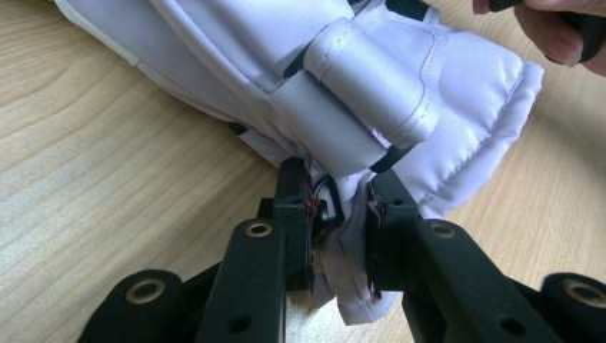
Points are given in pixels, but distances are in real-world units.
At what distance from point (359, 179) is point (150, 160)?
74mm

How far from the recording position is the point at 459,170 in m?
0.091

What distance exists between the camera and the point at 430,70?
80mm

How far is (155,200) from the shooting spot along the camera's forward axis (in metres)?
0.106

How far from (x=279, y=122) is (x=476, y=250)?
0.181 ft

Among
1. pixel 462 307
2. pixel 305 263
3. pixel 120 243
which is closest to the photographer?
pixel 462 307

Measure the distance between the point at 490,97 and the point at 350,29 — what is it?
0.157 feet

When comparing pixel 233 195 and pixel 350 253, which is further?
pixel 233 195

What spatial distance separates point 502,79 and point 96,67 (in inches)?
5.41

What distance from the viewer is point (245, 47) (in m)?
0.077

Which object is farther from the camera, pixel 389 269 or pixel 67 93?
pixel 67 93

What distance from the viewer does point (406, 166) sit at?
0.091m

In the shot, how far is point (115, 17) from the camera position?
0.083m

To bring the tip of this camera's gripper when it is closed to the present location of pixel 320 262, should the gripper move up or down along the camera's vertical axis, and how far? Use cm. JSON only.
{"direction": "down", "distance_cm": 2.0}

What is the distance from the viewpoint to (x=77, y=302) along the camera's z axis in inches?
3.50

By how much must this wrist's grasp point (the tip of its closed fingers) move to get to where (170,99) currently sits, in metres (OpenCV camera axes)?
(-0.061, -0.036, 0.008)

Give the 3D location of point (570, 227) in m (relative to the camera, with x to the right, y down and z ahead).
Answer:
(0.160, 0.033, 0.183)

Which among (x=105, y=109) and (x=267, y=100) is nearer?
(x=267, y=100)

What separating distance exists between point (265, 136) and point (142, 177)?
0.155ft

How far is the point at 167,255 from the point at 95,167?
38mm

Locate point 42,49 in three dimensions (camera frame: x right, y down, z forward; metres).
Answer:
(-0.093, -0.044, 0.110)

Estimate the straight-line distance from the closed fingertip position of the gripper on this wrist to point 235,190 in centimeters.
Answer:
3.6

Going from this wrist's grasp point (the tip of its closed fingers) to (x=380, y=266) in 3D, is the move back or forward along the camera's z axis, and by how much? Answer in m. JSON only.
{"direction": "back", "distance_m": 0.033}

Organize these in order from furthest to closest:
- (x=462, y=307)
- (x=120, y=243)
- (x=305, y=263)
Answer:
(x=120, y=243) → (x=305, y=263) → (x=462, y=307)

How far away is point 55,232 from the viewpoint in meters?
0.093

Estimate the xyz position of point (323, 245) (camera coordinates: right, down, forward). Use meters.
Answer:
(0.006, 0.021, 0.091)

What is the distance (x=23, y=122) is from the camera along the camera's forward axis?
100mm
